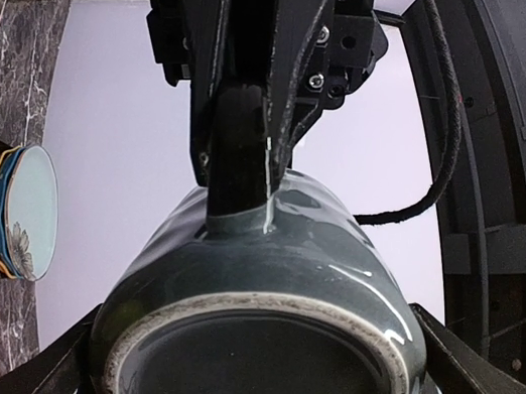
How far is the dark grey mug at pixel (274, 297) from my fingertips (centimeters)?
It measures 4.0 cm.
